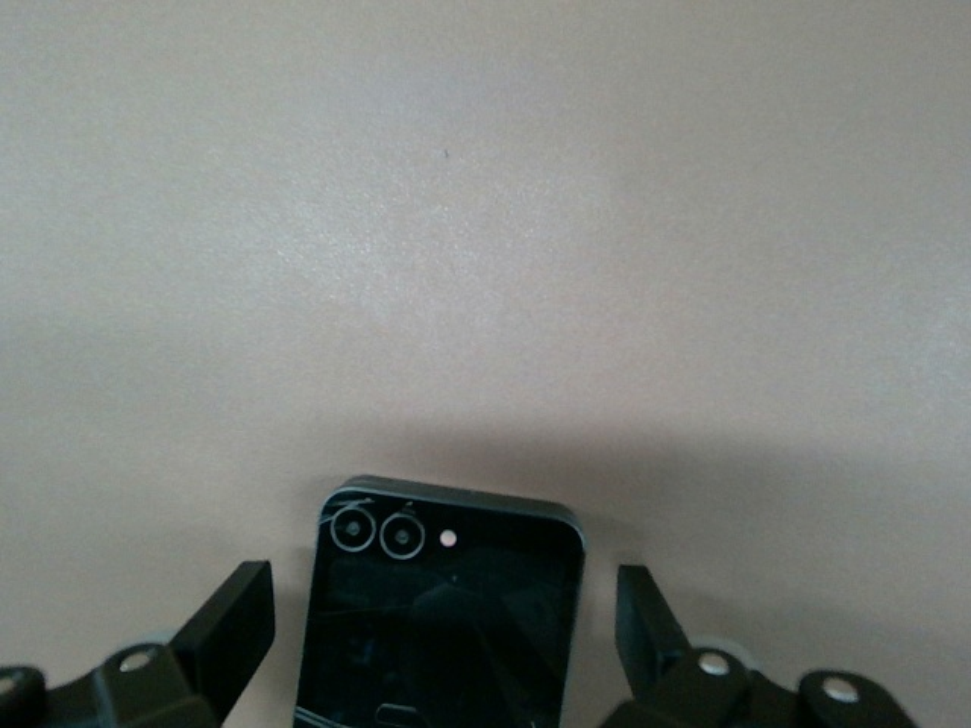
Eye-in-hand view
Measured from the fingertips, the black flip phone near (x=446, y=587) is 0.011 m away.
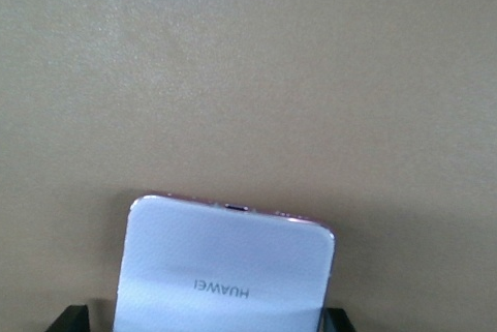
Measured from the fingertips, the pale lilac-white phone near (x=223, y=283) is 0.033 m away.
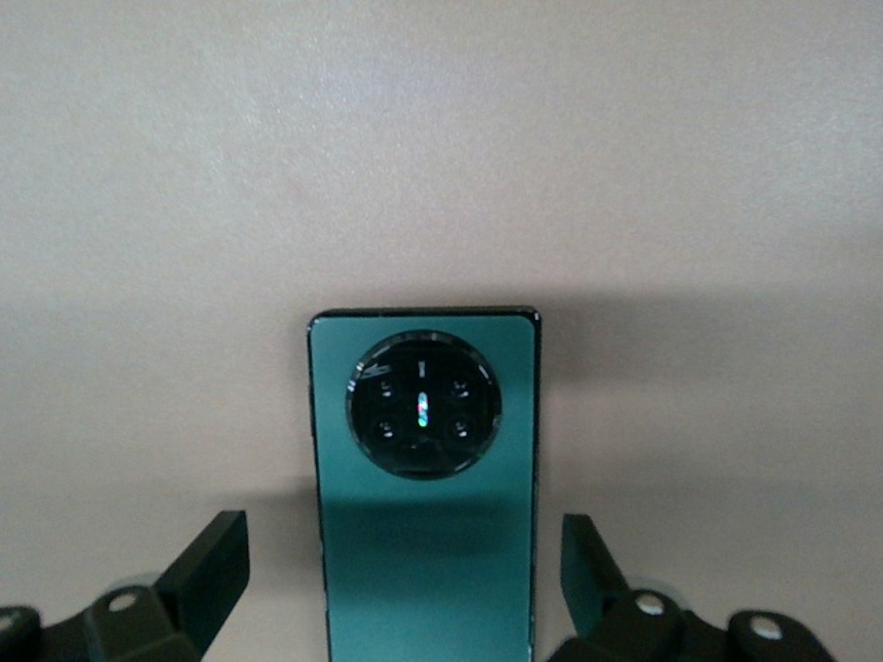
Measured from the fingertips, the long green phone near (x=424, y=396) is 0.042 m away.
